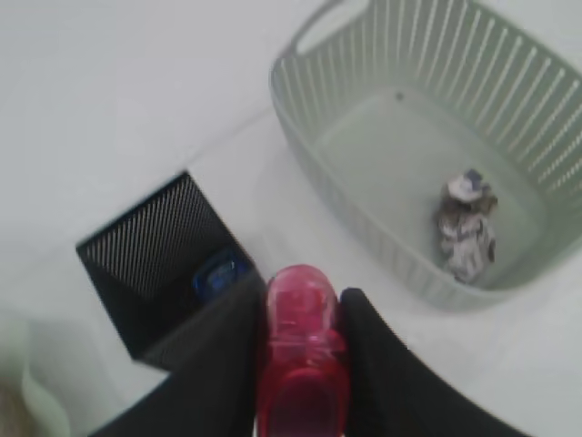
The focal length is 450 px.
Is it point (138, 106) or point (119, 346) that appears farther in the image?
point (138, 106)

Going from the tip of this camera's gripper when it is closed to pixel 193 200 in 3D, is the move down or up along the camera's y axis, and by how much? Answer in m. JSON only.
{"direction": "up", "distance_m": 0.034}

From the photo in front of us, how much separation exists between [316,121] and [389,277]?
138mm

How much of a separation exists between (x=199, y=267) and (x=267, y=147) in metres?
0.118

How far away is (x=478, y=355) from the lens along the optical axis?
0.963 feet

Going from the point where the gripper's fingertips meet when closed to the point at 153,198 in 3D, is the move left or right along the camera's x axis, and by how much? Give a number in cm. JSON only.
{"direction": "left", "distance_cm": 8.0}

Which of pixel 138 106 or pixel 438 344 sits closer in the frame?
pixel 438 344

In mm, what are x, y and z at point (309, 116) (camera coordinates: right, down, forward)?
(14, -69, 359)

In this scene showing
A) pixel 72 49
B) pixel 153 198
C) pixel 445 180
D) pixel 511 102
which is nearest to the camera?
pixel 153 198

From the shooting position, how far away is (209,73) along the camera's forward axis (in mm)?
422

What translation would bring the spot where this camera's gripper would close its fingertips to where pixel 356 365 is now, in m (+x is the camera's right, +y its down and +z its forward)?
(0.011, 0.002, -0.028)

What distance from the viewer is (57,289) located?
0.347 m

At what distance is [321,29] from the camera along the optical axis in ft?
1.215

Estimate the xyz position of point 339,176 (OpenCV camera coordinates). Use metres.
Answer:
(0.039, -0.022, 0.361)

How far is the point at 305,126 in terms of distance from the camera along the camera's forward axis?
14.15 inches

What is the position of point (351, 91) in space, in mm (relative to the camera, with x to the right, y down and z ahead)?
(50, -94, 374)

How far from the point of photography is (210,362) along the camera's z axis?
8.3cm

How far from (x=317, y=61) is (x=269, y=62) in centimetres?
10.1

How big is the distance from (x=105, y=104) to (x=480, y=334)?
368mm

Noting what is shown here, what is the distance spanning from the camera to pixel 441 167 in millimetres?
353

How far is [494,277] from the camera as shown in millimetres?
310

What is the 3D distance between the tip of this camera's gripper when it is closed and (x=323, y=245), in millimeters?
220

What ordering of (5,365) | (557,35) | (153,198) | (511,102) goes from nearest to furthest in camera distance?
(153,198) < (5,365) < (511,102) < (557,35)

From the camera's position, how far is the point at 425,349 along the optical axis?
0.299 metres

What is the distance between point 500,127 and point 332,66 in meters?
0.135

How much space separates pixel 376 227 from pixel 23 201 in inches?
12.08

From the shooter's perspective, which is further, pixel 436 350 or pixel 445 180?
pixel 445 180
